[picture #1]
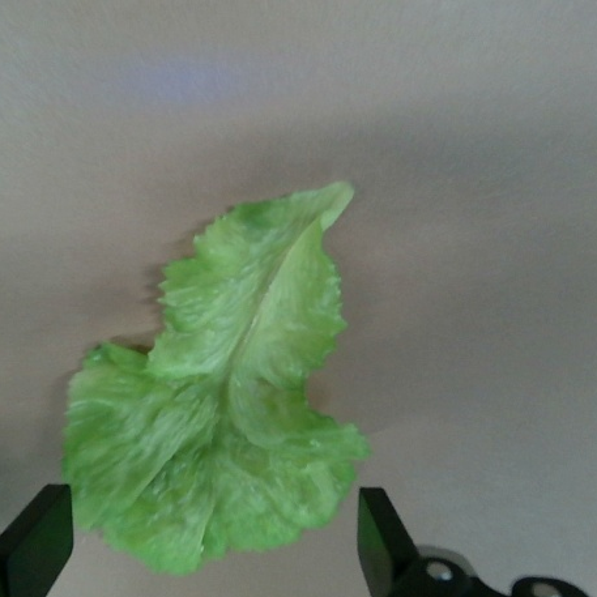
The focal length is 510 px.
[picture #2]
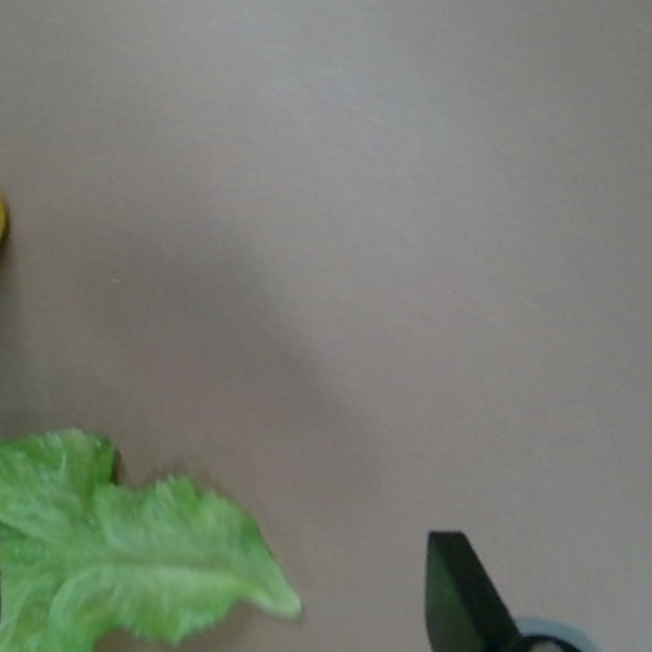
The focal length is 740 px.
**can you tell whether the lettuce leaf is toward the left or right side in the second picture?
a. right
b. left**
b.

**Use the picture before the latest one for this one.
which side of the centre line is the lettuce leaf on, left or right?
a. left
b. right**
a.

